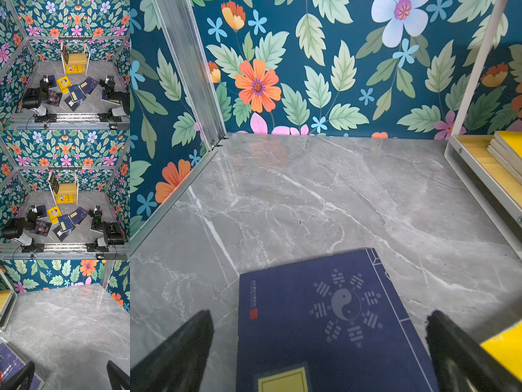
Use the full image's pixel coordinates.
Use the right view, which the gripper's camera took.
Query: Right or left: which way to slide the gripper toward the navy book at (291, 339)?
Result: Pretty sure it's left.
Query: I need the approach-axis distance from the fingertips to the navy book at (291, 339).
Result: 37mm forward.
